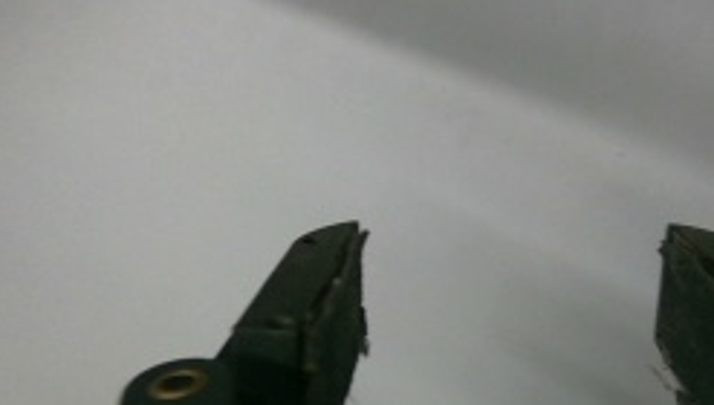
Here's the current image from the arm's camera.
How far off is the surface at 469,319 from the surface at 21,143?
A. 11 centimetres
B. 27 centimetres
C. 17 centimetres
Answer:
C
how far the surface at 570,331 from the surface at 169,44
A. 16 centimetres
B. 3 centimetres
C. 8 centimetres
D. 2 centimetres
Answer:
A
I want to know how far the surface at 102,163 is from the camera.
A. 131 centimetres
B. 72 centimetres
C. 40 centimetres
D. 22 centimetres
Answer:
D
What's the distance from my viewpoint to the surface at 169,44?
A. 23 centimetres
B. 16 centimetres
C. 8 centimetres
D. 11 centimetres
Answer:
A
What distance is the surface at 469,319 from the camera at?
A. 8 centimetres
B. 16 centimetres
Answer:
B
